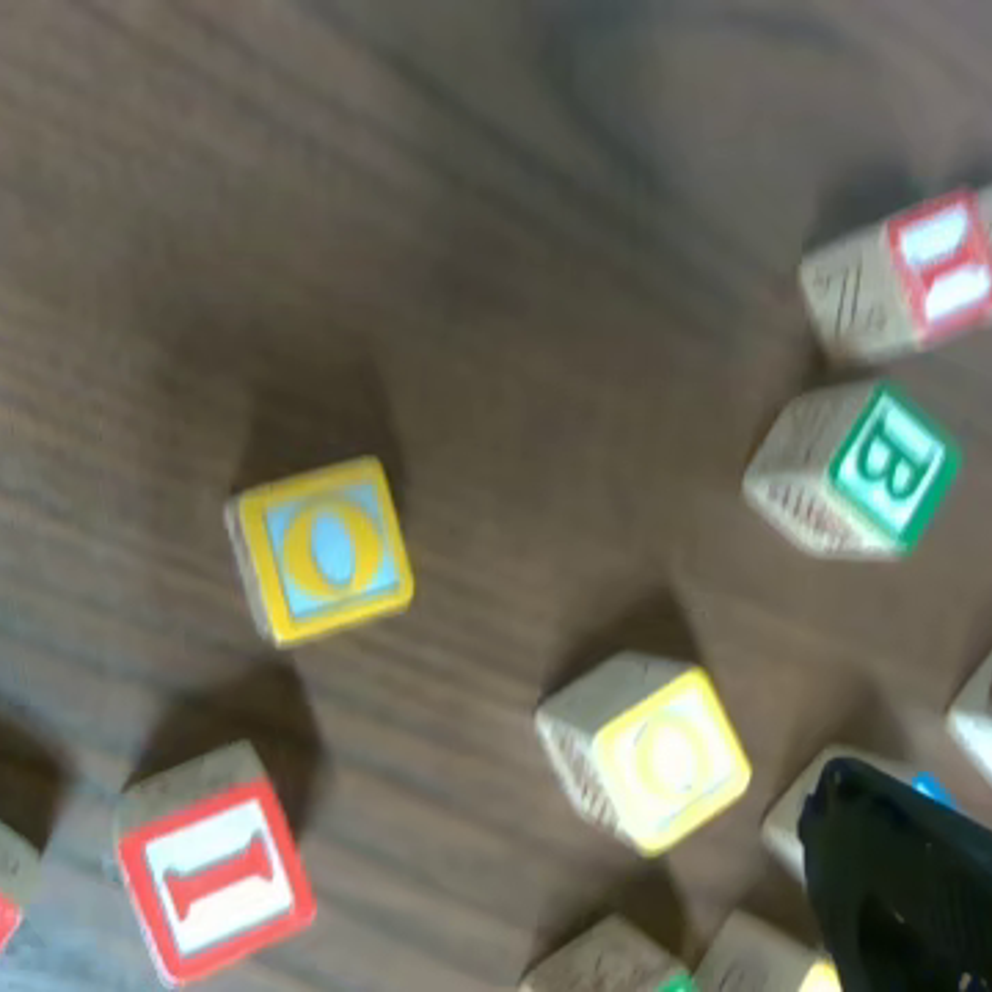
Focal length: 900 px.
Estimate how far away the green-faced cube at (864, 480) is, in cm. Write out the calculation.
True size ≈ 4.2 cm
Opposite edges: (781, 418), (927, 527)
Size in pixels = √((927 - 781)² + (527 - 418)²) = 182 px
Distance = focal length × true size / size in pixels = 900 × 4.2 / 182 = 20.8 cm
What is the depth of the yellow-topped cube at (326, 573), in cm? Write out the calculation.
True size ≈ 3.0 cm
Opposite edges: (299, 477), (342, 626)
Size in pixels = √((342 - 299)² + (626 - 477)²) = 155 px
Distance = focal length × true size / size in pixels = 900 × 3.0 / 155 = 17.4 cm
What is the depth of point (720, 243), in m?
0.233
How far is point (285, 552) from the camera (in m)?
0.171
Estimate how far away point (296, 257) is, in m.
0.205
